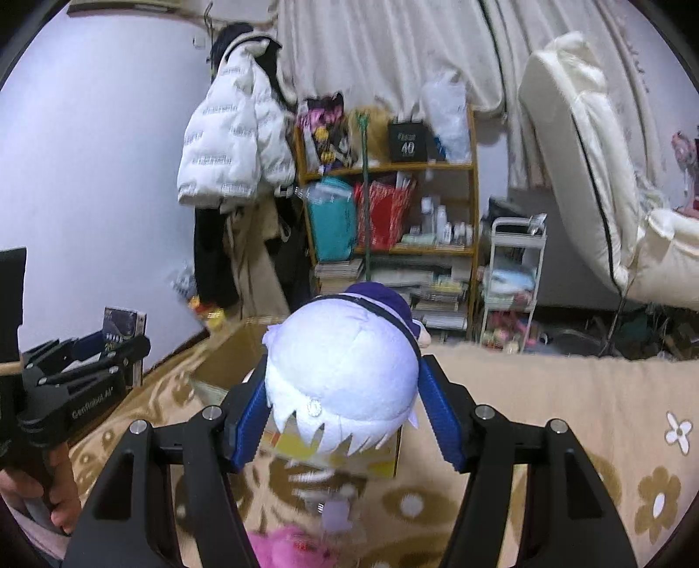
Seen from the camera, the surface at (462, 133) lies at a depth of 791 mm.
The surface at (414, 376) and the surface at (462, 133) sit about 989 mm from each other.
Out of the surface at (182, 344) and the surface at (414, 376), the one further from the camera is the surface at (182, 344).
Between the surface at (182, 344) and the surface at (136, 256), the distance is 517 mm.
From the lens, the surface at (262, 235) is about 1121 mm away.
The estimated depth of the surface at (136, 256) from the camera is 919 mm.
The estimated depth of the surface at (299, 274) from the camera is 1266 mm.
